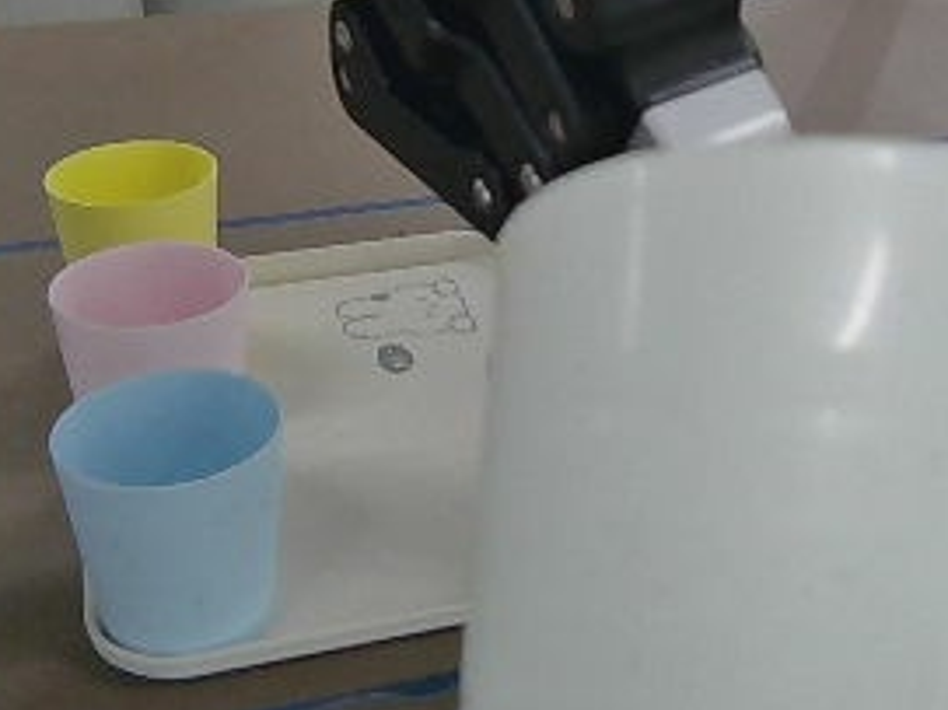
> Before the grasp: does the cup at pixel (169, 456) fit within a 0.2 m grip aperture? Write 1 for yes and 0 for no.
1
